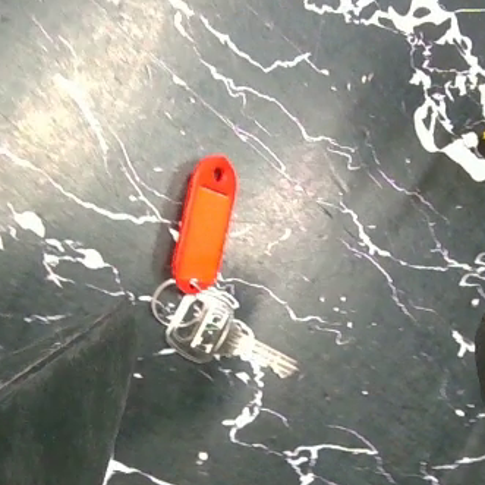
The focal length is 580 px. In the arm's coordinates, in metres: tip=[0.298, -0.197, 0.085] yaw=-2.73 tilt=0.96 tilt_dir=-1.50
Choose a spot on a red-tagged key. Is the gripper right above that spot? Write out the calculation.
Red-tagged key: pixel (214, 183)
Where the gripper would land: (221, 300)
Offset right in the image ≈ -0.005 m
Offset up in the image ≈ 0.041 m
Image right, in the arm's axes = (cos(yaw), sin(yaw)) = (cos(-2.73), sin(-2.73)) = (-0.916, -0.400)
Image up, in the arm's axes = (-sin(yaw), cos(yaw)) = (0.400, -0.916)
Move = offset right × image right + offset up × image up = -0.005 × (-0.916, -0.400) + 0.041 × (0.400, -0.916) = (0.021, -0.036) m
Goal = tip + move = (0.298, -0.197) + (0.021, -0.036) = (0.319, -0.233) m
Length of the move = √(0.021² + (-0.036)²) = 0.042 m
Lined up (within 0.02 m)? 0.042 ≥ 0.02, so no
